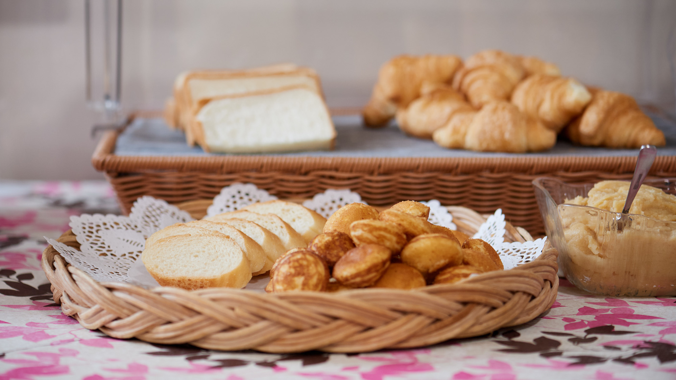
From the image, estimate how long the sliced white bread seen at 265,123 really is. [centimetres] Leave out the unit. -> 12.8
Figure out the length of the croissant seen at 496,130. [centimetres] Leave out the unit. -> 10.7
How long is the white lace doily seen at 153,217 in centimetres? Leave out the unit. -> 35.9
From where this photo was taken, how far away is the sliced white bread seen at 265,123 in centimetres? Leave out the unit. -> 66.1
